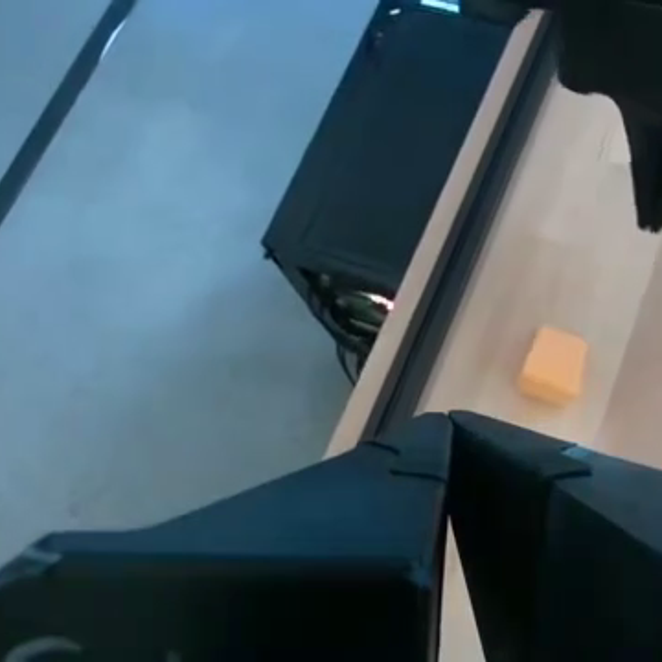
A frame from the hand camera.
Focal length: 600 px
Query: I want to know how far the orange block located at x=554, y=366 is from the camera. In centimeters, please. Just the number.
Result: 33.4
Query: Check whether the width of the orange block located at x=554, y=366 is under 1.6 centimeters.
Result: Nope.
